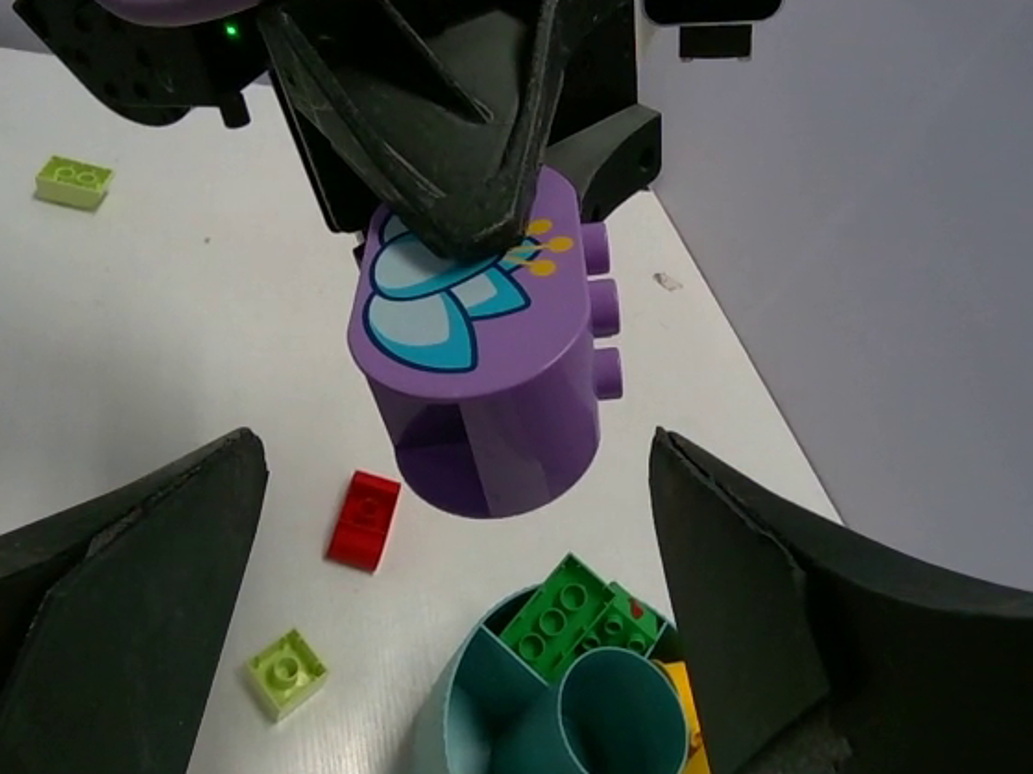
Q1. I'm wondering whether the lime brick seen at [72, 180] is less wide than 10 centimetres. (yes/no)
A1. Yes

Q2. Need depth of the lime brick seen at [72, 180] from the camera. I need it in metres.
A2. 0.560 metres

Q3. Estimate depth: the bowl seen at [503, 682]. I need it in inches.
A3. 14.1 inches

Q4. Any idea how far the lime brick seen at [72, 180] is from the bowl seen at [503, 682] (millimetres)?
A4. 493 millimetres

